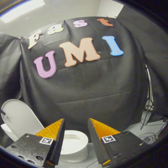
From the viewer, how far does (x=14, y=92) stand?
554 mm

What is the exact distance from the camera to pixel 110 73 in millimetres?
621

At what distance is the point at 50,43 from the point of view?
659 millimetres

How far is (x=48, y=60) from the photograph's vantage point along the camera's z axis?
0.66 m

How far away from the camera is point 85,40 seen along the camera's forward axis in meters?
0.63

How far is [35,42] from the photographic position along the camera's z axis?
0.69 metres

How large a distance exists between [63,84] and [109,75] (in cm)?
40.9

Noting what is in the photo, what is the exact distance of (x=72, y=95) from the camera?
2.099ft

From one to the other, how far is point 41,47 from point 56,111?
83.2 cm

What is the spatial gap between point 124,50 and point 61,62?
2.070ft

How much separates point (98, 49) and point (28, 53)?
33.77 inches

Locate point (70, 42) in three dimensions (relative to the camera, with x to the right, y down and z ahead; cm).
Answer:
(-12.2, -48.3, 64.2)

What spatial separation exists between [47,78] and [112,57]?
2.163ft

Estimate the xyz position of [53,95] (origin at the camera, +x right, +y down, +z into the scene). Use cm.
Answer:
(-28.4, 12.3, 65.2)

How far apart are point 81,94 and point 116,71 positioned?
14.98 inches

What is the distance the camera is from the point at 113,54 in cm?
61.1

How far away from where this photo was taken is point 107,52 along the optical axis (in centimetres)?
62.1

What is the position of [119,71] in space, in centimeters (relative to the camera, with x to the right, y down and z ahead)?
(32.3, -13.1, 61.3)
